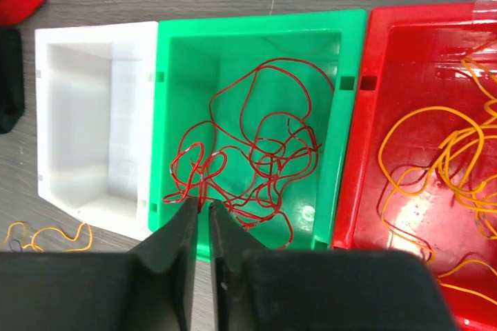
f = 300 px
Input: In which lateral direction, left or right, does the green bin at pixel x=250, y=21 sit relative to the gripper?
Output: Easy: right.
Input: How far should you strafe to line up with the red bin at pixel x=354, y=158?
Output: For the red bin at pixel x=354, y=158: 0.078 m to the right.
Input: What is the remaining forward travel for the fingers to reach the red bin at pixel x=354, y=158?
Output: The red bin at pixel x=354, y=158 is 0.018 m ahead.
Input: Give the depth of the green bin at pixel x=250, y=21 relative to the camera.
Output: It's about 0.165 m away.
